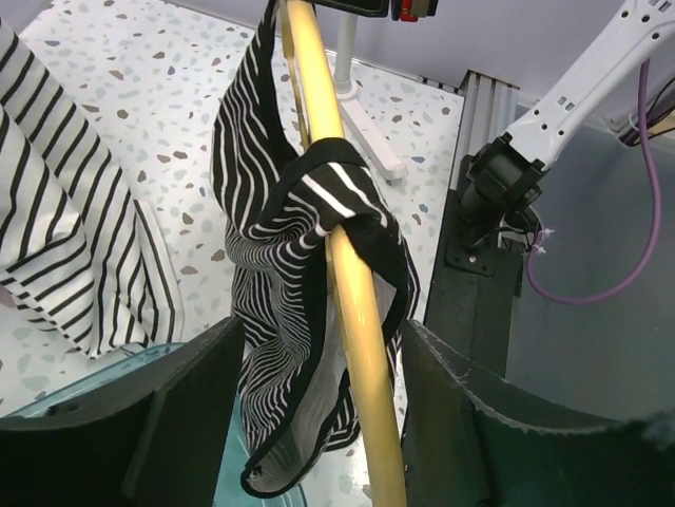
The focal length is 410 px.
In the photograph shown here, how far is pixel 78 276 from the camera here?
0.406 meters

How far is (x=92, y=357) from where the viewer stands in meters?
0.429

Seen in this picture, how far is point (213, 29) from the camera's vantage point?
2.293ft

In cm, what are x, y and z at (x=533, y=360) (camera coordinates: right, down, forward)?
(24.3, 13.3, 52.6)

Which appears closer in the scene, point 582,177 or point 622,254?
point 622,254

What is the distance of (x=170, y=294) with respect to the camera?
0.495 meters

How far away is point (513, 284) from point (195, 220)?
1.444ft

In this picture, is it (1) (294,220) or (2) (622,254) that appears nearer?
(1) (294,220)

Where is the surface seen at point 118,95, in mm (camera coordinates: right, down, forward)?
(-338, -241, 610)

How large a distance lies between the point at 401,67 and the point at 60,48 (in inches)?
22.18

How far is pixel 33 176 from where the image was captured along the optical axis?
35.7 centimetres

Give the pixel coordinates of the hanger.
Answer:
[362, 327]

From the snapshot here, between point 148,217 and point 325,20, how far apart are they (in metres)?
0.465

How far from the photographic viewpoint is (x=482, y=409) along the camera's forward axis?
0.229 ft

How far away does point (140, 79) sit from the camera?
0.629 m

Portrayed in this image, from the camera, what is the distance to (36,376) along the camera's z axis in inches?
17.26

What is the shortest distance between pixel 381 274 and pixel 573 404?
500 millimetres

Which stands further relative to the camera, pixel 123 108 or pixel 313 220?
pixel 123 108
